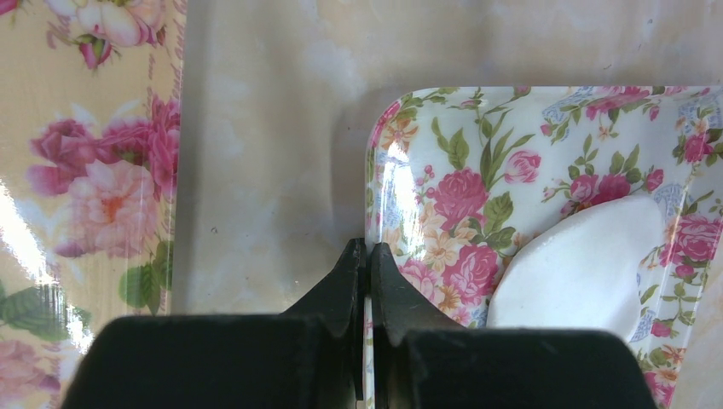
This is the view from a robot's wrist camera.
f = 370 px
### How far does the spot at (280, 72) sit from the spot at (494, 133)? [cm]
9.1 cm

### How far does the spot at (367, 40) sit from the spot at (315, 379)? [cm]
12.2 cm

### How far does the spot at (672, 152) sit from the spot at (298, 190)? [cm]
19.9 cm

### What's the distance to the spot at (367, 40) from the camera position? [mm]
132 mm

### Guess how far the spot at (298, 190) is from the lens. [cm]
13.9 cm

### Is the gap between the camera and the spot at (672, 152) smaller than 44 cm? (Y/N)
Y

